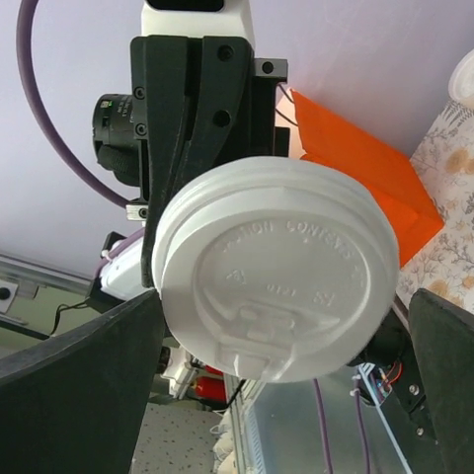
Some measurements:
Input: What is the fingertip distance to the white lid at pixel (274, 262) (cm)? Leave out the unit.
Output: 2.0
